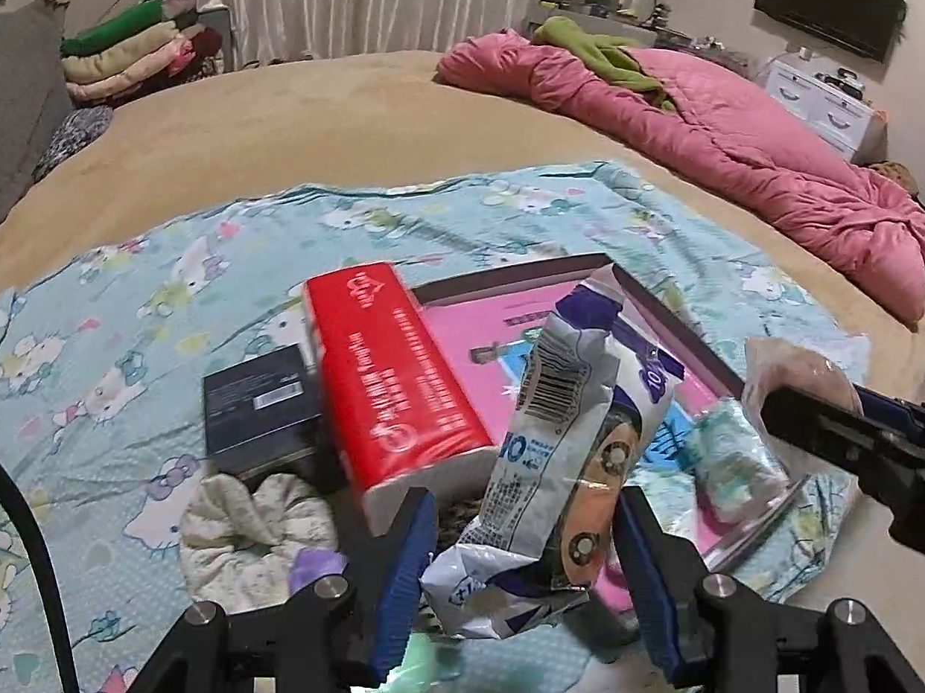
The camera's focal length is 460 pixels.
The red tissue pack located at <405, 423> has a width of 2.8 inches.
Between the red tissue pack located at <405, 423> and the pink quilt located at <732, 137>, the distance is 36.2 inches.
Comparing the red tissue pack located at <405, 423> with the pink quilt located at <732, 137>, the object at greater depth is the pink quilt.
